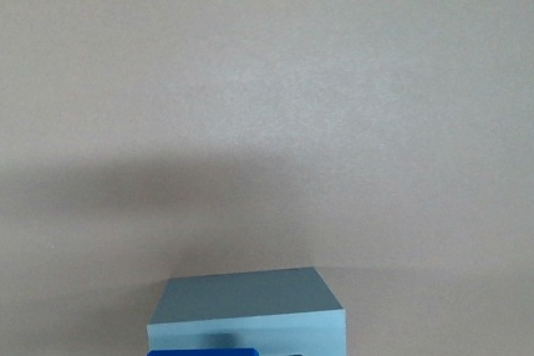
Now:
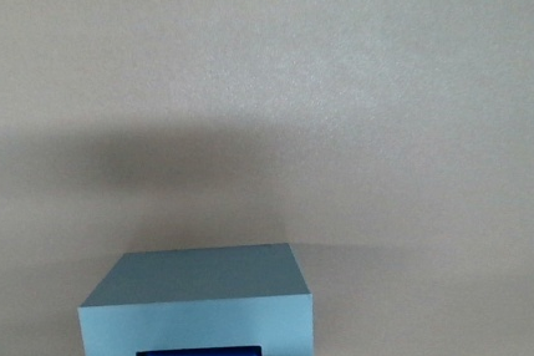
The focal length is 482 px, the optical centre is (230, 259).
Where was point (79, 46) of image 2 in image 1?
[129, 98]
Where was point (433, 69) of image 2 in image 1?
[438, 111]
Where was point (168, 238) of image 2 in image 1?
[207, 263]
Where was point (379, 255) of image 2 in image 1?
[395, 275]
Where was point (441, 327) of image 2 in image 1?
[453, 339]
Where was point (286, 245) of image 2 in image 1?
[314, 269]
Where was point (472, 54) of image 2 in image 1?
[471, 98]
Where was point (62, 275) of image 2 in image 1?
[111, 299]
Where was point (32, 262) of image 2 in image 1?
[85, 287]
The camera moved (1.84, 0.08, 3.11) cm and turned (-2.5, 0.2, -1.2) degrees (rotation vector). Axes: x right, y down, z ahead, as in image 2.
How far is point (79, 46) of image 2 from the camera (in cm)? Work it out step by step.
Same point in image 1: (129, 98)
Lens distortion: small
With the camera's turn undone = (129, 98) rotated by (2.5, -0.2, 1.2) degrees = (129, 72)
Parallax in x = 129 - 79 = 50 px
Pixels from centre = 129 - 230 = -101 px
Depth = (focal length * move right - pixels from centre * move ahead) / parallax = (482 * 1.84 - (-101) * 3.11) / 50 = (886.88 - (-314.11)) / 50 = 1200.99 / 50 = 24.0 cm
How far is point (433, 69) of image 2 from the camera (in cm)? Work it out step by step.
Same point in image 1: (438, 111)
Lens distortion: small
With the camera's turn undone = (438, 111) rotated by (2.5, -0.2, 1.2) degrees = (442, 92)
Parallax in y = 92 - 69 = 23 px
Pixels from centre = 92 - 259 = -167 px
Depth = (focal length * move down - pixels from centre * move ahead) / parallax = (482 * 0.08 - (-167) * 3.11) / 23 = (38.56 - (-519.37)) / 23 = 557.93 / 23 = 24.3 cm
